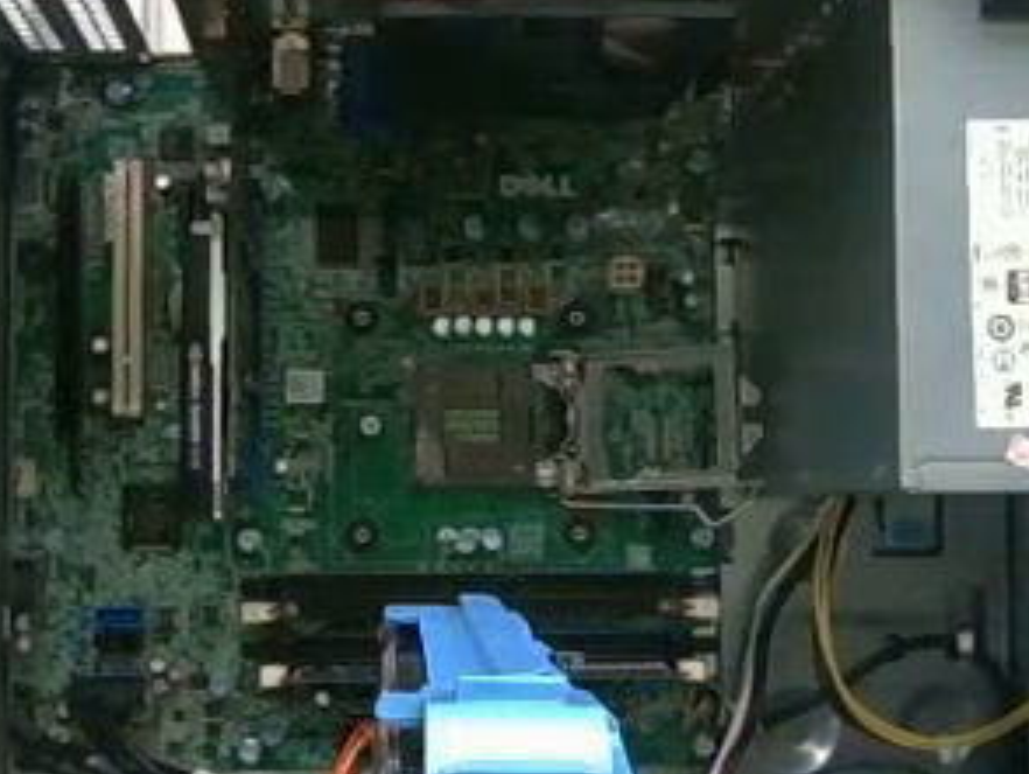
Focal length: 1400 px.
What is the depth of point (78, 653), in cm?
46.9
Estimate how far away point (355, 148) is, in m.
0.48
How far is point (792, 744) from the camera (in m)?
0.49
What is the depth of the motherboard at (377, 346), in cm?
47.9
